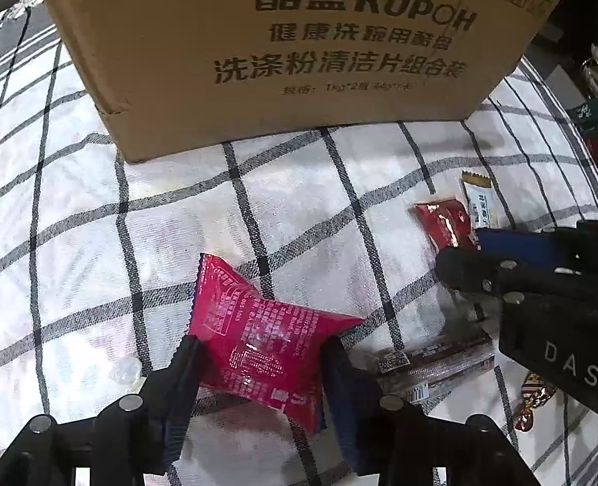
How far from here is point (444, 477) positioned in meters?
0.123

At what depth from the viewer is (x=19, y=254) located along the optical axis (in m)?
0.126

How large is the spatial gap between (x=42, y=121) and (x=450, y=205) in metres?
0.268

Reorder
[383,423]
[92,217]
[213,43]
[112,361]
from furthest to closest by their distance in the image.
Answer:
1. [92,217]
2. [112,361]
3. [213,43]
4. [383,423]

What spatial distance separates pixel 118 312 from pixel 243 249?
0.067 m

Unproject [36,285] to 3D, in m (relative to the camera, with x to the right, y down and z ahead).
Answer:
(-0.136, 0.020, 0.123)

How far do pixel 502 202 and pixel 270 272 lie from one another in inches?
6.58

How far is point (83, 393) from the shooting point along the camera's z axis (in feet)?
0.366

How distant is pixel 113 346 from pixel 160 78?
4.70 inches

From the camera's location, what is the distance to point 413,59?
13.2 centimetres

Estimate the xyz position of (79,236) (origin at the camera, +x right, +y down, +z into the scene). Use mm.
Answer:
(-113, -5, 136)

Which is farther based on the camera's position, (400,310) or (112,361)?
(400,310)

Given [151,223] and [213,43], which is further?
[151,223]

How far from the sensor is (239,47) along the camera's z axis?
4.09 inches

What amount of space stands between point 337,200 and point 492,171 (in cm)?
12.9

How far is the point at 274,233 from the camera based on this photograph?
0.153 m

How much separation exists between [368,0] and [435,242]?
0.122 metres

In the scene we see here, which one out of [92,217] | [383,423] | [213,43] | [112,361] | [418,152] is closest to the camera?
[383,423]

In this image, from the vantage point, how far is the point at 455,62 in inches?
5.39

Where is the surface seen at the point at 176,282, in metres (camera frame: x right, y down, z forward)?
(-0.056, 0.018, 0.137)

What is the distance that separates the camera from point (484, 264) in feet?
0.383

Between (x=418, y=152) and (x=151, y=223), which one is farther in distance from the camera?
(x=418, y=152)

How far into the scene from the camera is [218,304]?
119 millimetres
